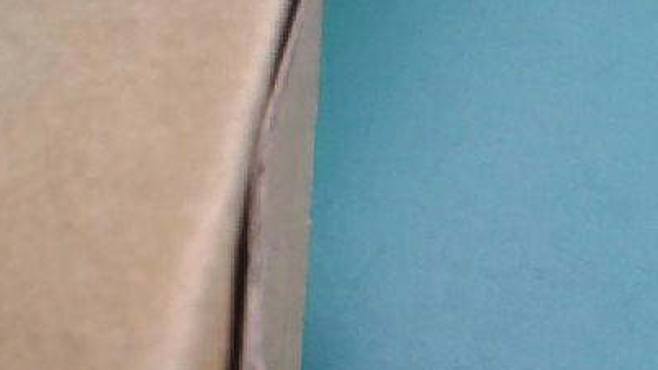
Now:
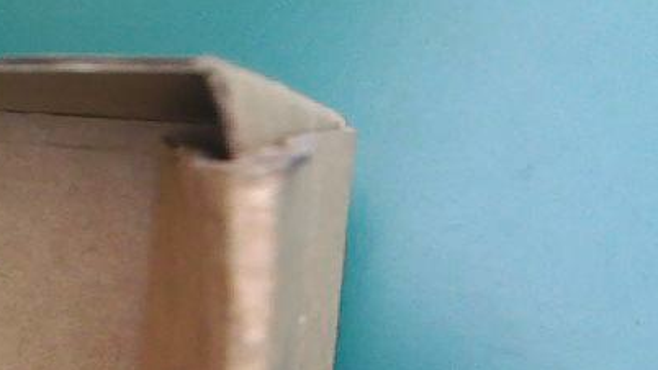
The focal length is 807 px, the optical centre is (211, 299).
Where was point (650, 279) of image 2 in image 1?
out of view
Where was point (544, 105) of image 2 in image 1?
[634, 15]
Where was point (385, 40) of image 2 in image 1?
out of view
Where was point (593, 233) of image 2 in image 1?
out of view
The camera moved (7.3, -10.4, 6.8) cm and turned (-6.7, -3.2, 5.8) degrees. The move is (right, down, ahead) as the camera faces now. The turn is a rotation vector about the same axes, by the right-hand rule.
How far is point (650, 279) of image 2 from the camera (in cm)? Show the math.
Same point in image 1: out of view, so can't triangulate
Estimated depth ≈ 19.9 cm
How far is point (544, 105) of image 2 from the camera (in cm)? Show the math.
Same point in image 1: (634, 15)
Lens distortion: small
Corrected for the turn = (634, 15) rotated by (6.7, 3.2, -5.8) degrees = (679, -156)
Disparity in y = -156 - 105 = -261 px
Pixels from centre = -156 - 299 = -455 px
Depth = (focal length * move down - pixels from centre * move ahead) / disparity = (807 * (-10.4) - (-455) * 6.8) / (-261) = (-8392.8 - (-3094)) / (-261) = -5298.8 / (-261) = 20.3 cm
